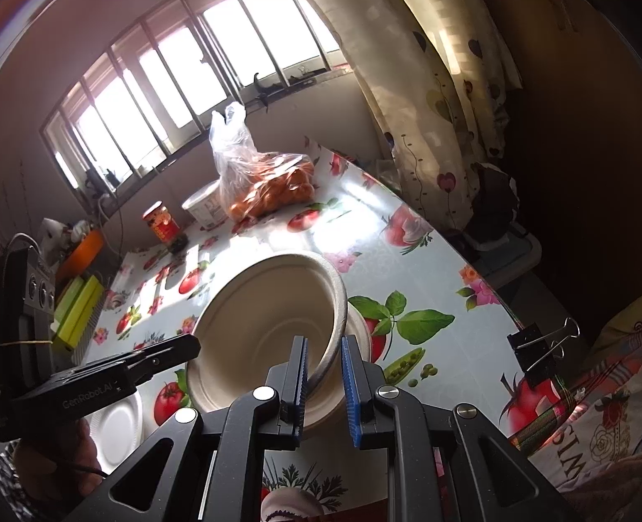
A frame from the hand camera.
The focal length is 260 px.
(1) How far away from the viewer does the bowl located at (272,327) sit? Answer in a sentence.
Solution: The depth is 20.1 cm.
(2) How much farther away does point (209,315) sit than point (388,435)? Tell me briefly.
Solution: About 12.8 cm further away.
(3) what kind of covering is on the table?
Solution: It's a pale tablecloth printed with fruit, leaves and flowers.
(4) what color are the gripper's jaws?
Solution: Black, with dark blue inner edges
(5) camera to point (140,276) distance pls
Tell me briefly.
Solution: Estimated at 62.5 cm.
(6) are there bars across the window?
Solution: Yes, the window has bars across it.
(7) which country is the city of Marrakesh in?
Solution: Marrakesh is in Morocco.
